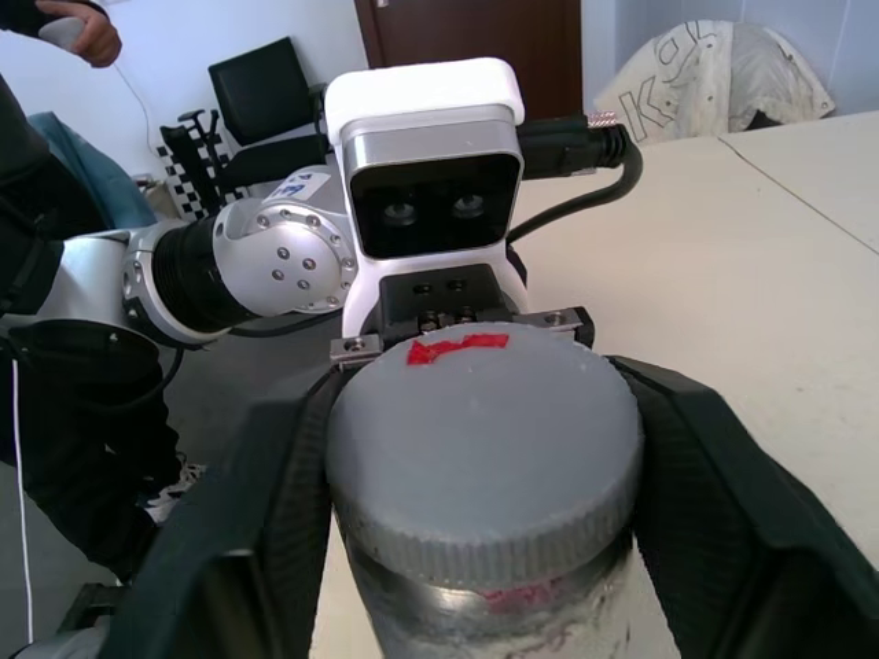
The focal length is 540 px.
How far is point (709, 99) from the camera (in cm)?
111.5
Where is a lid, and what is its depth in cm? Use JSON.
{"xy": [484, 460], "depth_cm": 7.5}
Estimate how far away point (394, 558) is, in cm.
7.0
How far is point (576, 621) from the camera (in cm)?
7.6
